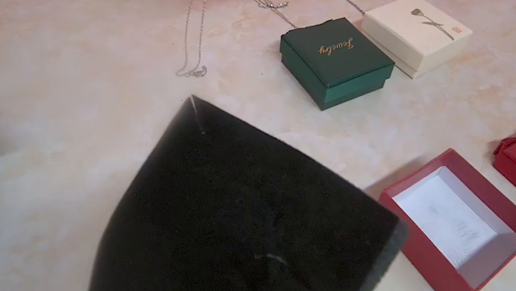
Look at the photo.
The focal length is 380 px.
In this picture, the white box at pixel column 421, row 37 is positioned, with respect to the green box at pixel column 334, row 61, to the right.
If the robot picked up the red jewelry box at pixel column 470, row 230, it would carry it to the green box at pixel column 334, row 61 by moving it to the left in the frame.
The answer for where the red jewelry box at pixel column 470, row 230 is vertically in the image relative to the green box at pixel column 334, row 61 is down.
